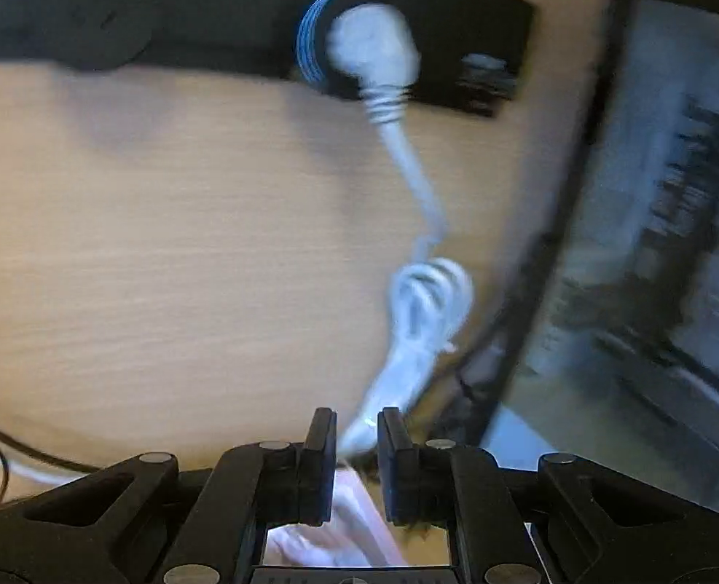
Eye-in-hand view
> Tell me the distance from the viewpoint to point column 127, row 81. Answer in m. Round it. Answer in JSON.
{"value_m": 0.24}
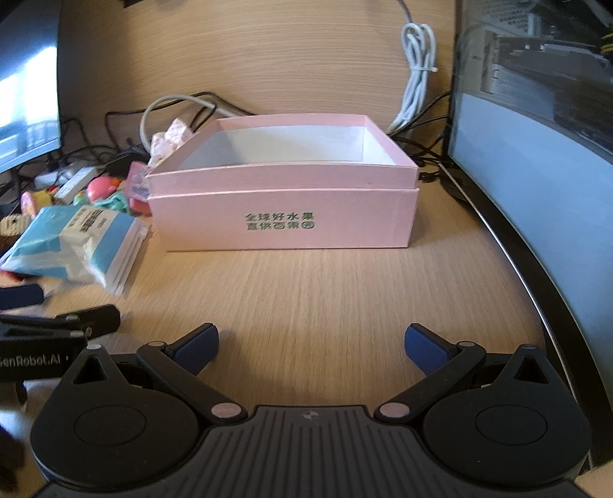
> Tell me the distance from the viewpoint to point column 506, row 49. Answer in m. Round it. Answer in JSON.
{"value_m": 0.16}
